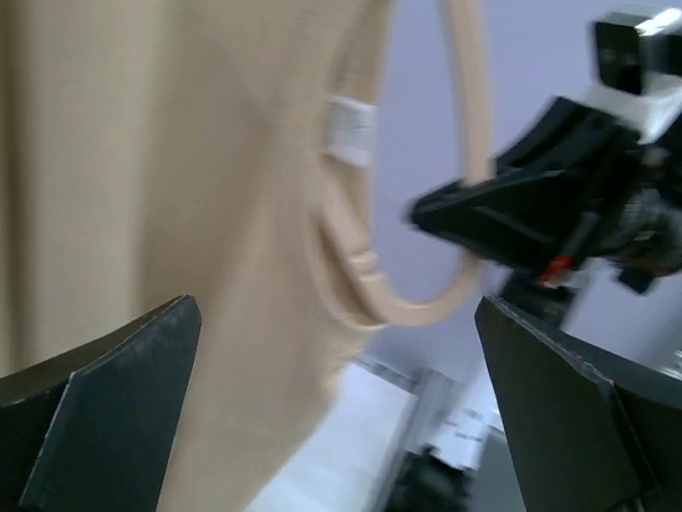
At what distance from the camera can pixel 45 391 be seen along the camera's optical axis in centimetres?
7.8

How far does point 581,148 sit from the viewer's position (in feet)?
0.891

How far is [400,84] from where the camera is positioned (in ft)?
2.435

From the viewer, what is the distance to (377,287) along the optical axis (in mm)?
266

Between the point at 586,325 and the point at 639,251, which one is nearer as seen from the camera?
the point at 639,251

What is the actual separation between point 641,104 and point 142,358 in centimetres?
29.4

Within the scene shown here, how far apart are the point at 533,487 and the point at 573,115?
251 millimetres

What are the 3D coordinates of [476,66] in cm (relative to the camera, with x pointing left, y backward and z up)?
(-6.9, -24.6, 9.7)

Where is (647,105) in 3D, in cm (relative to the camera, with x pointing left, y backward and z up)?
(-17.6, -27.2, 8.6)

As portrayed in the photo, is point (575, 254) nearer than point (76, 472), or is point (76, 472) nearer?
point (76, 472)

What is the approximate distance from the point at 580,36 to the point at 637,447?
0.696 meters

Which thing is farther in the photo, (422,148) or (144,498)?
(422,148)

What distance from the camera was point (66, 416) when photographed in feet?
0.264

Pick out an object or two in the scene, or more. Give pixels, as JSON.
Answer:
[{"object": "small white label", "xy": [347, 131]}]

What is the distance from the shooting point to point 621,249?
28.8cm

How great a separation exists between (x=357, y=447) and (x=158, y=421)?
694mm

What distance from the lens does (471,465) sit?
617 millimetres

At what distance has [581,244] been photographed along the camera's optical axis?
27.6 cm
